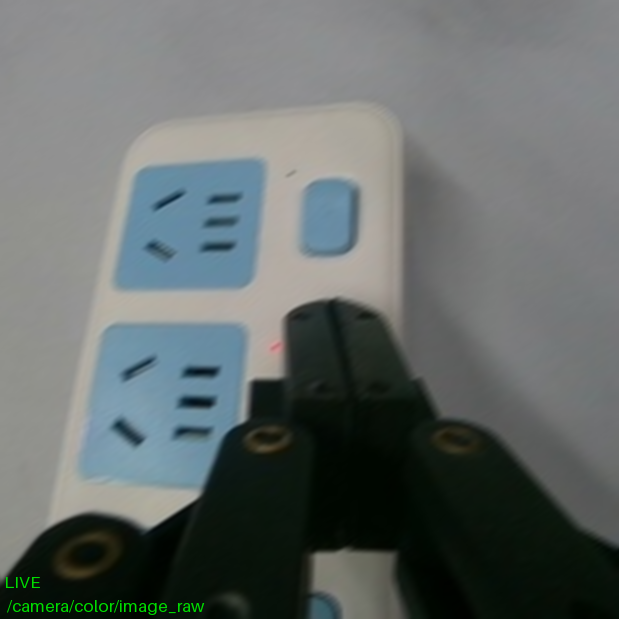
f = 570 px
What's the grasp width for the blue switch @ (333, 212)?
0.011 m
